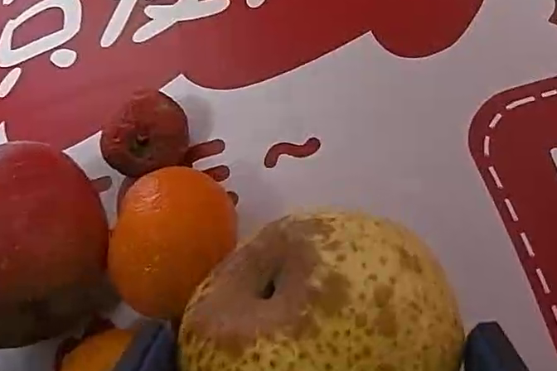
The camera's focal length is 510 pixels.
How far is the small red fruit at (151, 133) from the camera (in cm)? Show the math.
True span ≈ 3.1 cm
Edges: (118, 171), (178, 105)
Span in pixels = √((178 - 118)² + (171 - 105)²) = 89 px
Depth = focal length × true span / span in pixels = 510 × 3.1 / 89 = 17.8 cm
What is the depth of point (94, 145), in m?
0.195
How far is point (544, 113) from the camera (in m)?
0.177
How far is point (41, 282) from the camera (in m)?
0.123
